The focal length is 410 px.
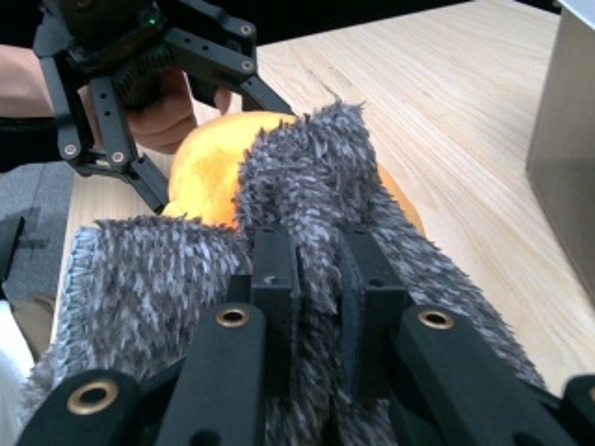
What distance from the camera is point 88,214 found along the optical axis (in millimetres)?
308

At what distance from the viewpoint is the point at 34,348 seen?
0.31 metres

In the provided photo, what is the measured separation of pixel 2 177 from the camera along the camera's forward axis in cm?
158.9

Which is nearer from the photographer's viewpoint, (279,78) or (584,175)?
(584,175)

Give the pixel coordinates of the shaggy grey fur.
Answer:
[155, 279]

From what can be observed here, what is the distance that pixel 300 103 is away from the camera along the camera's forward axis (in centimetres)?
41.7

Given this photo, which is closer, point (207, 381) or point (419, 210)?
point (207, 381)

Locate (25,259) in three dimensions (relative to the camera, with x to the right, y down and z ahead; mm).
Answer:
(-867, 116, 1222)

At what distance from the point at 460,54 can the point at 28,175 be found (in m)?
1.70

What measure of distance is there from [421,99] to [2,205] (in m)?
1.62

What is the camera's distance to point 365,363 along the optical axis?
0.248ft

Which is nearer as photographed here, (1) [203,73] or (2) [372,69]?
(1) [203,73]

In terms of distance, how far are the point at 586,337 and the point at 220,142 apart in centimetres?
20.2

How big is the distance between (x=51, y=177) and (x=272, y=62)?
1.44 m

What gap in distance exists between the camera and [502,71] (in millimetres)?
433

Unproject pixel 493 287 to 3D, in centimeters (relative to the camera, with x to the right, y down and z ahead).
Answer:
(11.0, 3.6, 23.5)

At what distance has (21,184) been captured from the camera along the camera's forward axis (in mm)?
1543

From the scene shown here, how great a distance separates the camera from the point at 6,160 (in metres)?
1.30
